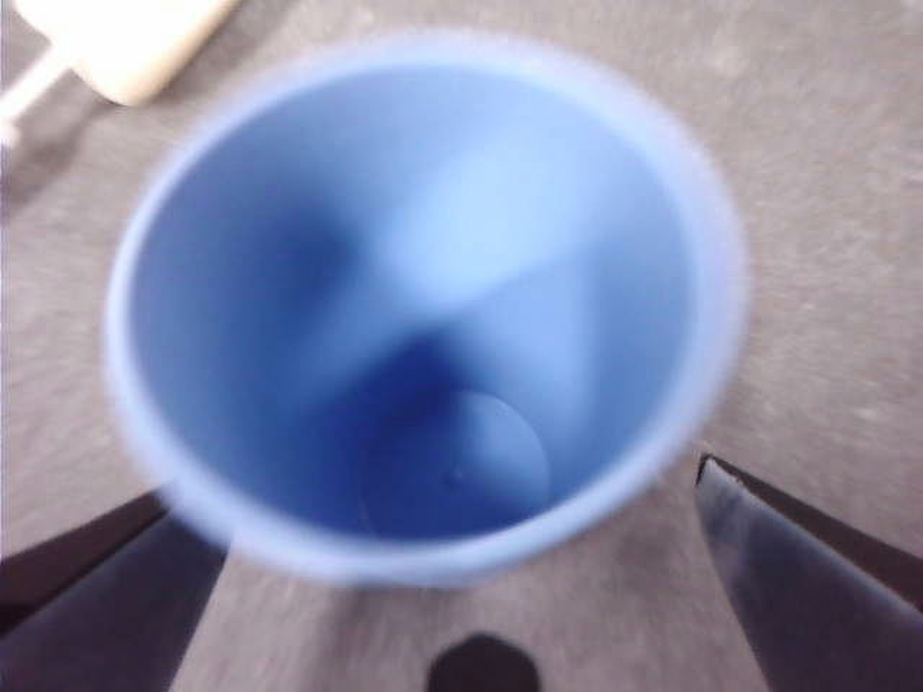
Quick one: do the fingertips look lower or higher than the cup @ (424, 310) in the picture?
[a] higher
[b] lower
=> b
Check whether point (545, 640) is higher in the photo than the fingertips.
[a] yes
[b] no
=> b
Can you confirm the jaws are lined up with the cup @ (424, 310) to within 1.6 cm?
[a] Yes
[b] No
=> b
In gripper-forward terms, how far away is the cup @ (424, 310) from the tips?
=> 0.6 in
